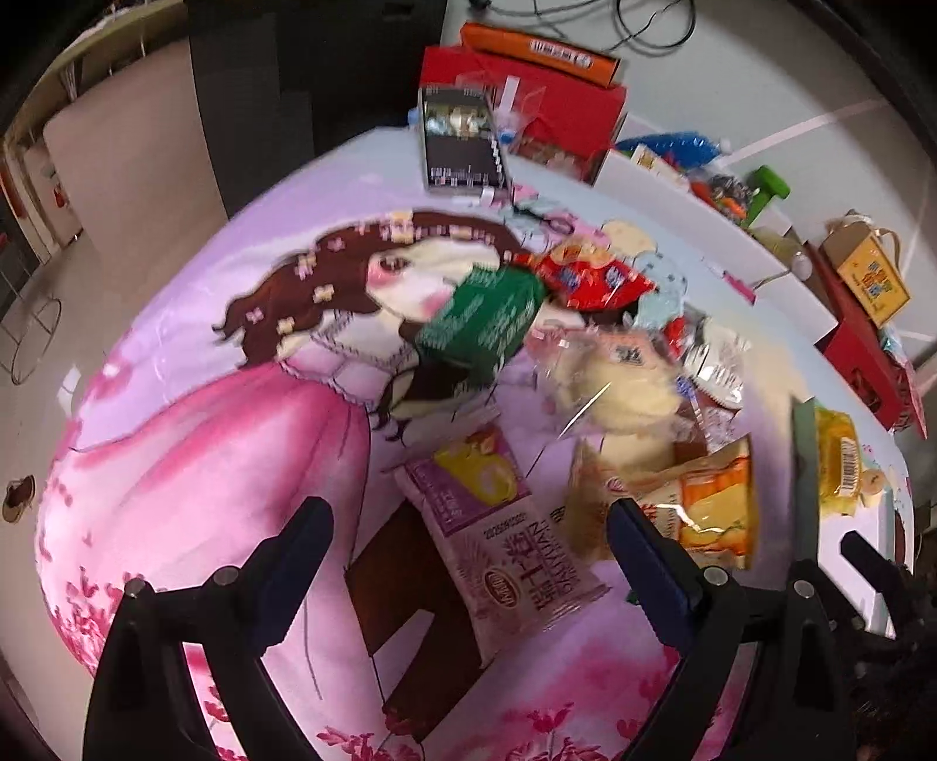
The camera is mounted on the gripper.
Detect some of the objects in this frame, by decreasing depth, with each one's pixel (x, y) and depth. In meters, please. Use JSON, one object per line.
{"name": "blue plastic package", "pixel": [690, 150], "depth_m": 0.413}
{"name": "smartphone", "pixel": [462, 154], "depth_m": 0.273}
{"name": "red snack package", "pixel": [584, 275], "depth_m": 0.202}
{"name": "red snack package", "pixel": [675, 338], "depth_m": 0.191}
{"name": "green snack package", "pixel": [486, 319], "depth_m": 0.183}
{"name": "clear plastic wrapped bread", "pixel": [612, 380], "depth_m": 0.168}
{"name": "yellow snack package", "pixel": [707, 504], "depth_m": 0.127}
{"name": "purple snack package", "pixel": [561, 571], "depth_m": 0.126}

